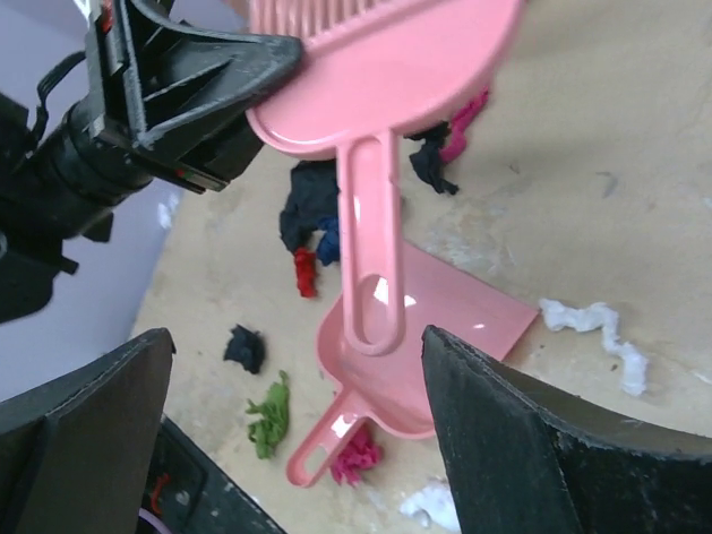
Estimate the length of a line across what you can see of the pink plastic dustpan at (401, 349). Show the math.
Physical span ≈ 20.4 cm
Opposite edges: (288, 474), (469, 276)
Span in pixels = √((469 - 288)² + (474 - 276)²) = 268 px
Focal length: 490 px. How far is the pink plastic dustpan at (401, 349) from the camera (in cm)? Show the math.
Depth = focal length · physical span / span in pixels = 490 · 20.4 / 268 = 37.3 cm
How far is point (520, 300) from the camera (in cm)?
33.7
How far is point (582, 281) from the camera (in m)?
0.310
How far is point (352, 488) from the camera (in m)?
0.391
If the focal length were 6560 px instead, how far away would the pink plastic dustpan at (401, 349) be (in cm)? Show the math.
Depth = focal length · physical span / span in pixels = 6560 · 20.4 / 268 = 499.3 cm
